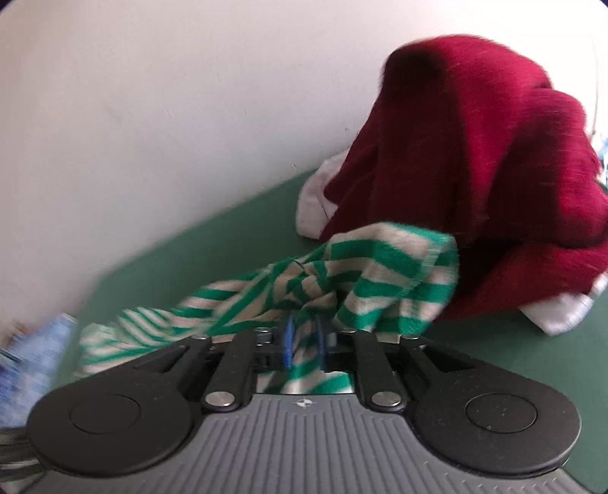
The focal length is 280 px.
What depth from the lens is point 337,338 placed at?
9.7 centimetres

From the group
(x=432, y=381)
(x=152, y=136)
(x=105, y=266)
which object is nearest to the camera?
(x=432, y=381)

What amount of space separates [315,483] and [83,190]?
1.710 feet

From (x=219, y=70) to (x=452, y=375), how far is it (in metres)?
0.38

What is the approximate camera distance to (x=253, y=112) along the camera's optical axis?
332 millimetres

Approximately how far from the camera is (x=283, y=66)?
296mm

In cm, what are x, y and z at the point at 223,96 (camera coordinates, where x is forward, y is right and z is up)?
(31.2, -11.0, 19.8)

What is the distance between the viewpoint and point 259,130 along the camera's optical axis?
34.7cm

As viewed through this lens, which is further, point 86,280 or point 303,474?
point 86,280

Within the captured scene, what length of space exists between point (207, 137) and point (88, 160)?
21.4cm

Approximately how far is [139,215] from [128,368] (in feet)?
1.39

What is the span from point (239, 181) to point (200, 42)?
0.679 ft

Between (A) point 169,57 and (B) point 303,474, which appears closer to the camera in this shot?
(B) point 303,474

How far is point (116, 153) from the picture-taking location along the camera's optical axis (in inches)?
13.17

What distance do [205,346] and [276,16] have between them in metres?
0.35

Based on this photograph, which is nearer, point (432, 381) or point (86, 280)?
point (432, 381)

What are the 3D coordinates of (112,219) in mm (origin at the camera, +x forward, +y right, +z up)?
(402, -341, 54)

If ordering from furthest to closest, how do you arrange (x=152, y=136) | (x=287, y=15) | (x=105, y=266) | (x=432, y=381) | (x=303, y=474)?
(x=105, y=266), (x=152, y=136), (x=287, y=15), (x=432, y=381), (x=303, y=474)

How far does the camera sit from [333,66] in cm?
29.9

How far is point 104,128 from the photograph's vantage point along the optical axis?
1.002ft

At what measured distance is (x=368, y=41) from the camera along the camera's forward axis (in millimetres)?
278

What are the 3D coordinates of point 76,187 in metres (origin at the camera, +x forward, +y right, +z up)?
(0.353, -0.397, 0.107)

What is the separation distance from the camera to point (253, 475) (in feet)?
0.12
